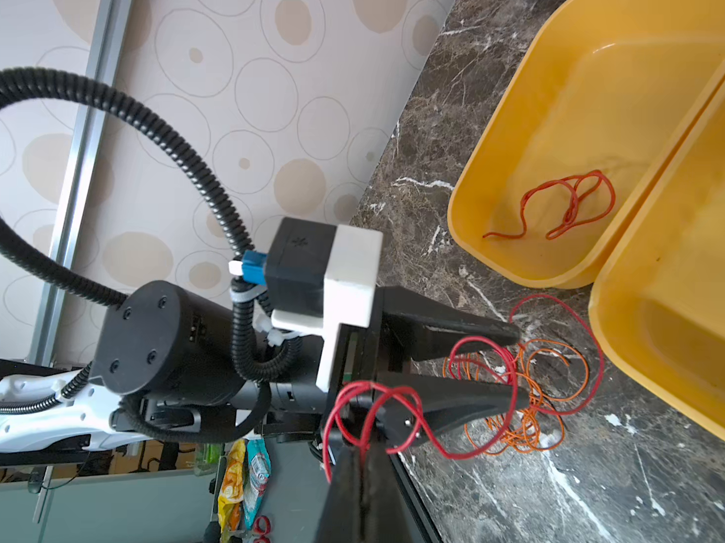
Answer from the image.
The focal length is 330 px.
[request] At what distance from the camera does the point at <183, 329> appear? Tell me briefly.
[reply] I'd estimate 17.1 cm.
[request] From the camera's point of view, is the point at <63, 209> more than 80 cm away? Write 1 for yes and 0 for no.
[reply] 0
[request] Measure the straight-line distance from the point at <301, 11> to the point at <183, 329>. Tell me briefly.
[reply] About 53.9 cm, straight-line.
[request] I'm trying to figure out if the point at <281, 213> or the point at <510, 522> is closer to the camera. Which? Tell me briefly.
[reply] Looks like the point at <510, 522>.
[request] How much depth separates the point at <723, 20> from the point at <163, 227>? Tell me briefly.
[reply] I'd say 33.7 cm.
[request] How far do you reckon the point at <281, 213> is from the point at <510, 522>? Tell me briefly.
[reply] The distance is about 56.8 cm.
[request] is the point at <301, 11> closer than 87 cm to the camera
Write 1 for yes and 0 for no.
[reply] 1
